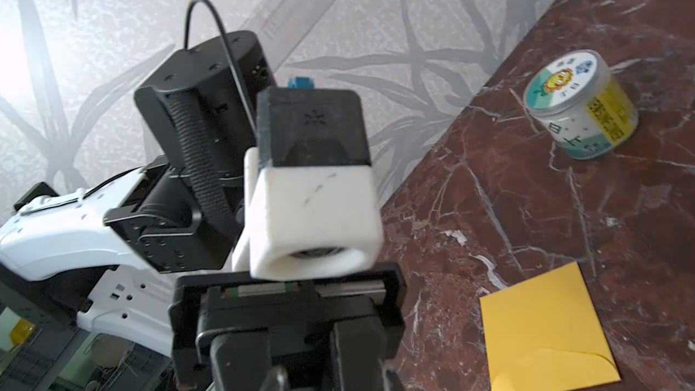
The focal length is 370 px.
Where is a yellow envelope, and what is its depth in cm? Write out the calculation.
Position in the image: (544, 335)
Edge pixels: (488, 361), (598, 320)
Apparent size = √((598 - 488)² + (361 - 320)²) = 117 px
True size ≈ 10.7 cm
Distance = focal length × true size / apparent size = 370 × 10.7 / 117 = 33.8 cm
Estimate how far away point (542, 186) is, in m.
0.460
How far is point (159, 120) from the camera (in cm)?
19.5
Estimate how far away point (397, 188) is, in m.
0.778
